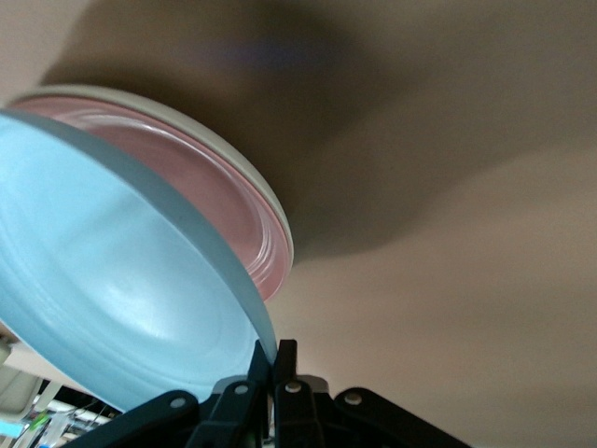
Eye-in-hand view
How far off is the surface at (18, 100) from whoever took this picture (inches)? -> 7.5 in
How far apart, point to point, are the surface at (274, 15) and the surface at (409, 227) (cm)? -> 14.4 cm
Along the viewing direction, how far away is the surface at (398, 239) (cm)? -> 24.0 cm
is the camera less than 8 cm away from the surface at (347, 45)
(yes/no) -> no
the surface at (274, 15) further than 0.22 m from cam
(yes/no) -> no
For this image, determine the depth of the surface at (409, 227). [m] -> 0.229 m
